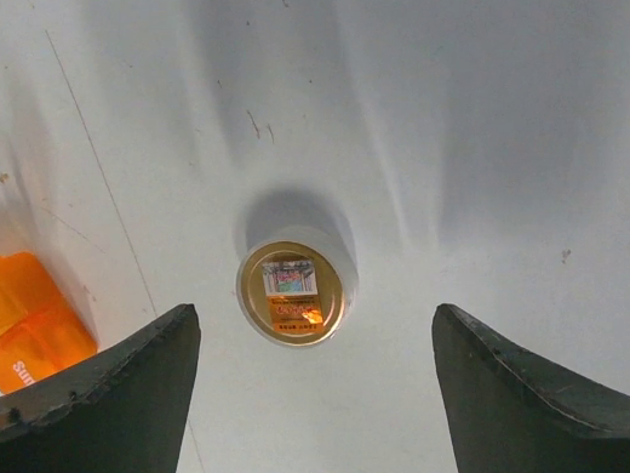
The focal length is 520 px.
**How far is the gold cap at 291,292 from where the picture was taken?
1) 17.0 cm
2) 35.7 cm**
1) 17.0 cm

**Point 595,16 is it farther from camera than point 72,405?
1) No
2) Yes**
2) Yes

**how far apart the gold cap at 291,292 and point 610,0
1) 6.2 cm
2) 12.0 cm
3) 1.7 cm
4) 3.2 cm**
2) 12.0 cm

